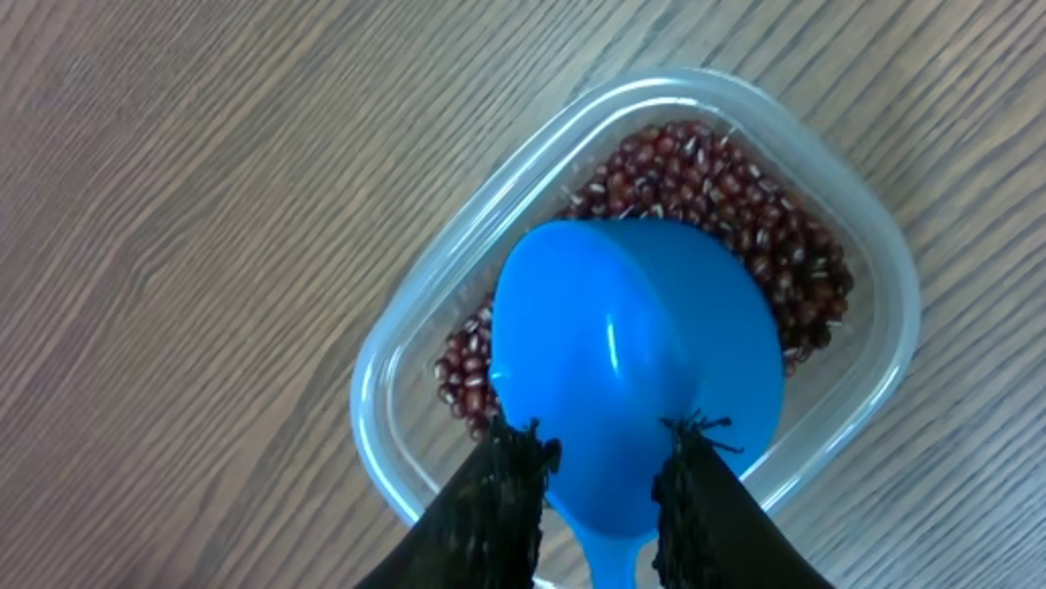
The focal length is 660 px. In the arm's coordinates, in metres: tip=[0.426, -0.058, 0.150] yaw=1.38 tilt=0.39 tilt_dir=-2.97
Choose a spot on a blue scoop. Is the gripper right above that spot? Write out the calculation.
Blue scoop: pixel (636, 328)
Where the gripper would land: (640, 371)
Error right in the picture ≈ -0.002 m
Error up in the picture ≈ 0.008 m
Picture right, in the arm's axes = (cos(yaw), sin(yaw)) = (cos(1.38), sin(1.38)) = (0.190, 0.982)
Picture up, in the arm's axes = (-sin(yaw), cos(yaw)) = (-0.982, 0.190)
Move = error right · picture right + error up · picture up = -0.002 · (0.190, 0.982) + 0.008 · (-0.982, 0.190) = (-0.008, 0.000) m
Goal = tip + move = (0.426, -0.058) + (-0.008, 0.000) = (0.418, -0.058) m
Distance to move = √((-0.008)² + 0.000²) = 0.008 m
Lined up (within 0.02 m)? 0.008 < 0.02, so yes
